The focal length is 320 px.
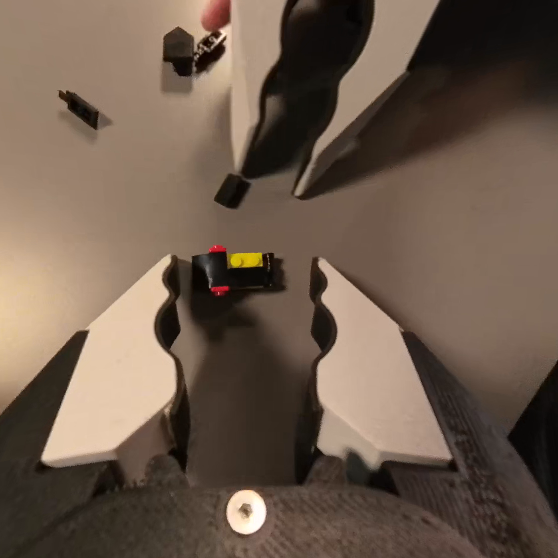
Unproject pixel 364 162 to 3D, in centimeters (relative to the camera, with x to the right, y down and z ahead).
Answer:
(4.4, -6.1, 18.0)

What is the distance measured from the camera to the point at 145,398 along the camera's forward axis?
6.9cm

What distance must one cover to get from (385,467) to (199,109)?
17.6 centimetres

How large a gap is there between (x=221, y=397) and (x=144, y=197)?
10.2cm

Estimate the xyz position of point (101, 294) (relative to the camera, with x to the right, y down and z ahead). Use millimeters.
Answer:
(-82, 8, 140)

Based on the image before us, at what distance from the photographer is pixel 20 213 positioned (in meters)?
0.141

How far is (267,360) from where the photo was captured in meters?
0.148

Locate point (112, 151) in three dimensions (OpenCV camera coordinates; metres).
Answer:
(-0.084, -0.063, 0.156)

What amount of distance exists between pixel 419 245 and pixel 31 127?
8.02 inches

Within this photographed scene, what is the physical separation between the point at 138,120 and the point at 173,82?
0.029 m

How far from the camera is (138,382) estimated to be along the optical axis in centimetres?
7.2

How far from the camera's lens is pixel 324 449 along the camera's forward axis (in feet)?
0.251

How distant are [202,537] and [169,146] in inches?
6.44

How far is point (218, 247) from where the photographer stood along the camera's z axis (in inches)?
5.61

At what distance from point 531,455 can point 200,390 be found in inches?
8.72

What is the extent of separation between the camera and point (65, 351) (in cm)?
7.9

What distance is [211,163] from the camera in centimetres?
16.4

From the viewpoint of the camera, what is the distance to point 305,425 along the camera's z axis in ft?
0.474
